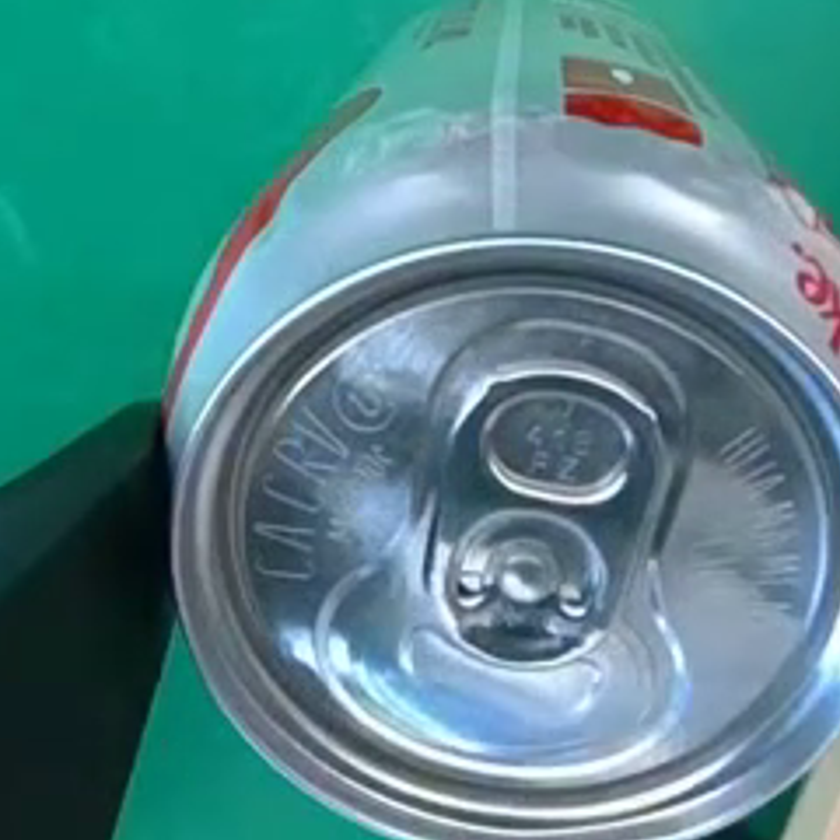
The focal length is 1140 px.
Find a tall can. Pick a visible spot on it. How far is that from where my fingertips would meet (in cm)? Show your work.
Where the fingertips would meet: pixel (528, 457), depth: about 11.0 cm
Tall can: pixel (540, 407), depth: about 8.5 cm
Forward = object depth - fingertip depth = 8.5 - 11.0 = -2.5 cm
Right of the fingertips: about -0.1 cm
Down from the fingertips: about -0.8 cm
Straight-line distance = sqrt(forward^2 + right^2 + down^2) = sqrt((-2.5)^2 + (-0.1)^2 + (-0.8)^2) = 2.6 cm
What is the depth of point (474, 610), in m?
0.09
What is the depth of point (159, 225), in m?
0.22
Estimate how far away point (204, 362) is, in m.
0.09
